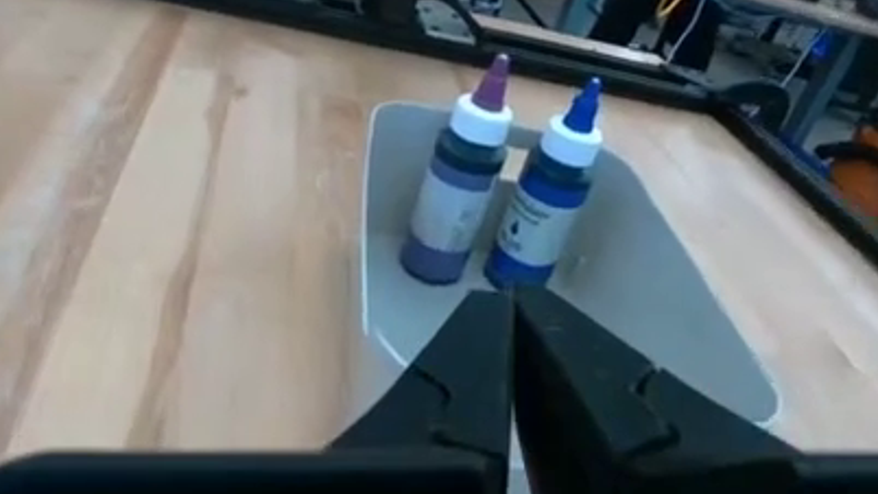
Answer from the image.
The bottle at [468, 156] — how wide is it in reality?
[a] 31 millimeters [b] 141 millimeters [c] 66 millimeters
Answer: [a]
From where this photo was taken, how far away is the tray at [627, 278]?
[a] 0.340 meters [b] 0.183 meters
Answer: [a]
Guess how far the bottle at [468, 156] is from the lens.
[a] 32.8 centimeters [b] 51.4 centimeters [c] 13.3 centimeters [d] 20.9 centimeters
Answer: [a]
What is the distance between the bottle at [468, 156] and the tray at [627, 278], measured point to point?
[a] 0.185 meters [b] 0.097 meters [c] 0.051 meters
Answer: [b]
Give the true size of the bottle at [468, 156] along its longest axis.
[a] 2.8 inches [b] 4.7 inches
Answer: [b]
